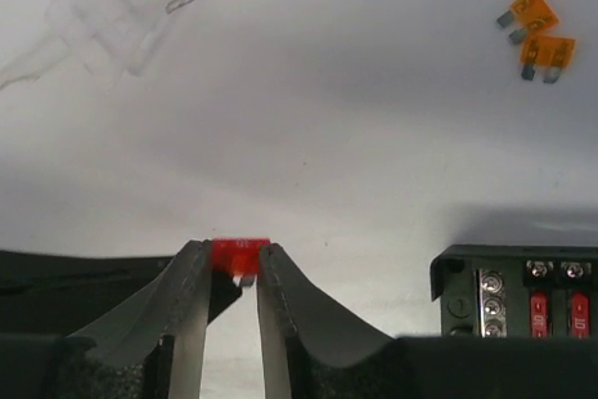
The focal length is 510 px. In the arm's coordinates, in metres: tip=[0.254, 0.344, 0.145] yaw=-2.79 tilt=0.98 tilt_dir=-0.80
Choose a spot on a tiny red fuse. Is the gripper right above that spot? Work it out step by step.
Tiny red fuse: pixel (540, 317)
Going straight down, the gripper lands at: (228, 252)
Offset right in the picture ≈ 0.080 m
Offset up in the picture ≈ -0.031 m
Picture right, in the arm's axes = (cos(yaw), sin(yaw)) = (cos(-2.79), sin(-2.79)) = (-0.939, -0.344)
Picture up, in the arm's axes = (-sin(yaw), cos(yaw)) = (0.344, -0.939)
Move = offset right * picture right + offset up * picture up = 0.080 * (-0.939, -0.344) + (-0.031) * (0.344, -0.939) = (-0.086, 0.002) m
Target = tip + move = (0.254, 0.344) + (-0.086, 0.002) = (0.168, 0.346) m
Distance to move = sqrt((-0.086)^2 + 0.002^2) = 0.086 m
Lined up (within 0.02 m)? 0.086 >= 0.02, so no
